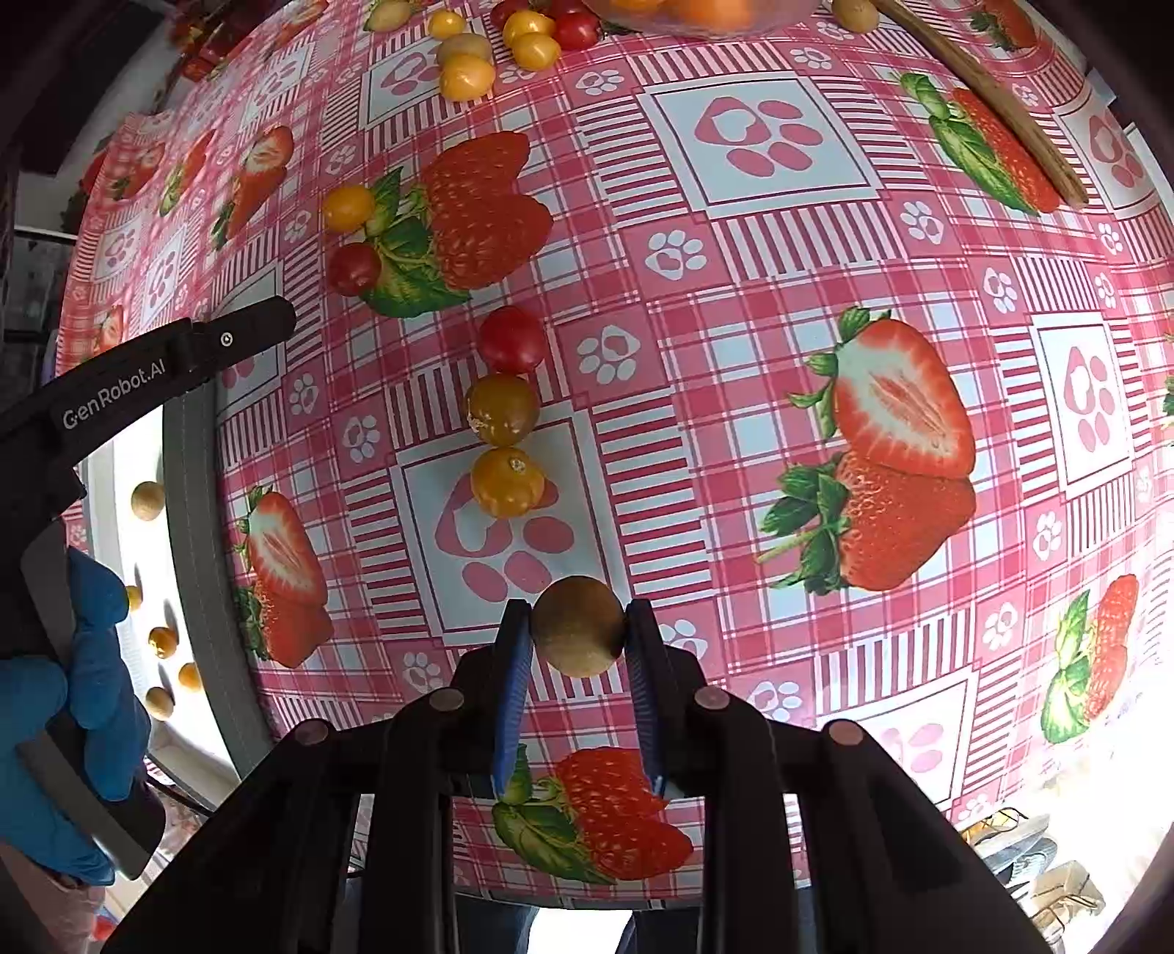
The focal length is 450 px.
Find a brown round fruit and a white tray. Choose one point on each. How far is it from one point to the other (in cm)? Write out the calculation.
Brown round fruit: at (578, 624), depth ≈ 10.8 cm
White tray: at (193, 514), depth ≈ 16.6 cm
Gap across the image ≈ 19.4 cm
Depth gap = 16.6 - 10.8 = 5.8 cm
Total distance = √(gap across the image² + depth gap²) = √(19.4² + 5.8²) = 20.2 cm
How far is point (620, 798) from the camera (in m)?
0.15
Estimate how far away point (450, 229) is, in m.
0.14
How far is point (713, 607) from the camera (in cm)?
13.3
